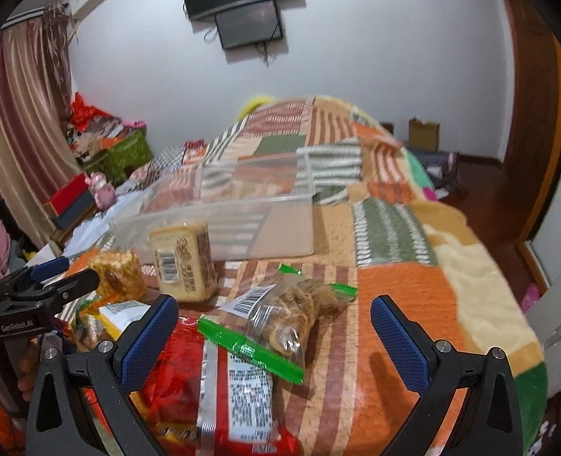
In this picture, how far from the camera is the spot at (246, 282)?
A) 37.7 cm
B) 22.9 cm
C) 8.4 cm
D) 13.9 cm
B
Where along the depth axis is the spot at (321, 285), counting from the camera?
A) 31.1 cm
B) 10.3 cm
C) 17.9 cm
C
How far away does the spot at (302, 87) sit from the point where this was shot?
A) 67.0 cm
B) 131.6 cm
B
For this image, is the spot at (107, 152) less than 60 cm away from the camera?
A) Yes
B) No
B
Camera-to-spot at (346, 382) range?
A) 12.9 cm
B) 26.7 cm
A
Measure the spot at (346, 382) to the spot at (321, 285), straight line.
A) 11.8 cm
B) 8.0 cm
B
